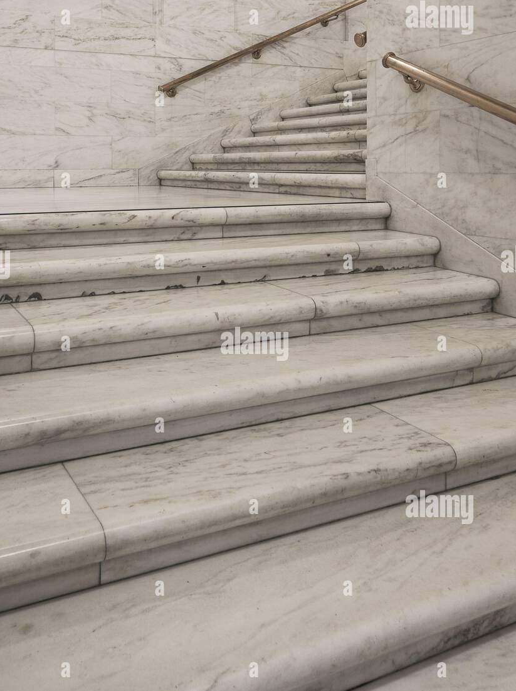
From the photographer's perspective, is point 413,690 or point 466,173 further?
point 466,173

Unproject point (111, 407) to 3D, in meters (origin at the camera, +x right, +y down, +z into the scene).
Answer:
(-0.42, 0.18, 1.98)

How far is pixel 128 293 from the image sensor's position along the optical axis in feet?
9.45

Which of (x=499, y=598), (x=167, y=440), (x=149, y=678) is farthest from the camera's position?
(x=167, y=440)

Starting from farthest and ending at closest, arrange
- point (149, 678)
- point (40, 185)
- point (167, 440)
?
1. point (40, 185)
2. point (167, 440)
3. point (149, 678)

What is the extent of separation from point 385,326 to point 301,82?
190 inches

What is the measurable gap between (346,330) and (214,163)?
3.90 m

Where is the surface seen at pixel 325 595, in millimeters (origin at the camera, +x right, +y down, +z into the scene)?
(160, 589, 1616)

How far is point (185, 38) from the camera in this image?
6.53m

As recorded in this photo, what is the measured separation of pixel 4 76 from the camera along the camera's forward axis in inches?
230

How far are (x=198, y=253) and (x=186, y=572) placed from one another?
5.27 ft

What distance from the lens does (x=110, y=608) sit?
5.16 ft

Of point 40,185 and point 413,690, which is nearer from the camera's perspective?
point 413,690

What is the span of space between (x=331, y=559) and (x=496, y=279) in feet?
6.39

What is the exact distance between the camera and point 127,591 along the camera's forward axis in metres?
1.64

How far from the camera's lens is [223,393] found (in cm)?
214

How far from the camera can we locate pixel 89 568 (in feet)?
5.36

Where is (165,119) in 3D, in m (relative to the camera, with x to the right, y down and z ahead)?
(-0.86, -2.10, 6.54)

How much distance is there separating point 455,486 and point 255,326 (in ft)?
3.13

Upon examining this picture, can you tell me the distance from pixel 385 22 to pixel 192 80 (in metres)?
3.15

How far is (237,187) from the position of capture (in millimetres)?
5432

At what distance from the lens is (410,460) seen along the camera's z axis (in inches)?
79.1

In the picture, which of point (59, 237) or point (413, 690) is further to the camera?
point (59, 237)
